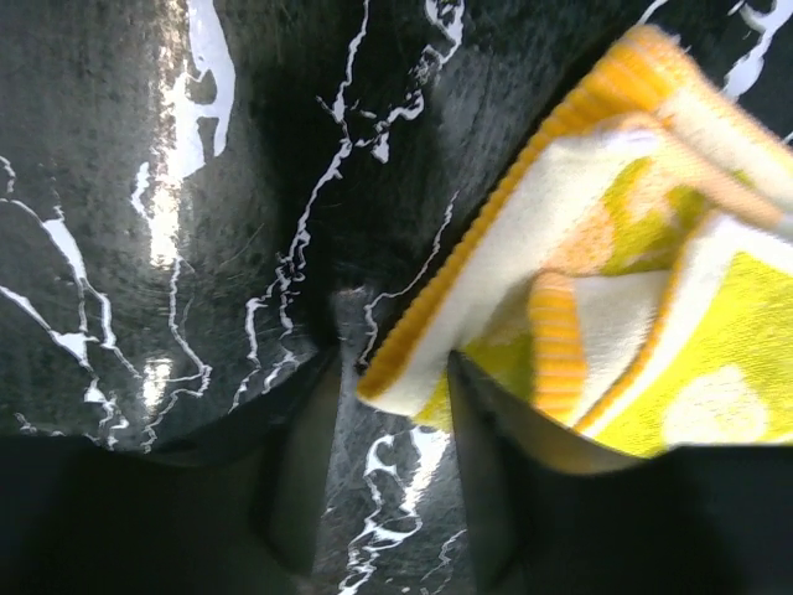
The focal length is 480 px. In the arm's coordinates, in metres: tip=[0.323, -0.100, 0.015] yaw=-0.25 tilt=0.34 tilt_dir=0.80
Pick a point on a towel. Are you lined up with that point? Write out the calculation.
Towel: at (642, 151)
Where the gripper would land: (392, 364)
Offset right in the picture: about 0.057 m
Offset up in the picture: about 0.067 m
Picture right, in the arm's axes = (cos(yaw), sin(yaw)) = (cos(-0.25), sin(-0.25)) = (0.969, -0.247)
Picture up, in the arm's axes = (-sin(yaw), cos(yaw)) = (0.247, 0.969)
Move = offset right * picture right + offset up * picture up = 0.057 * (0.969, -0.247) + 0.067 * (0.247, 0.969) = (0.072, 0.051) m
New position = tip + move = (0.323, -0.100) + (0.072, 0.051) = (0.395, -0.049) m
Length of the move = sqrt(0.072^2 + 0.051^2) = 0.088 m
Lined up (within 0.02 m)? 0.088 >= 0.02, so no
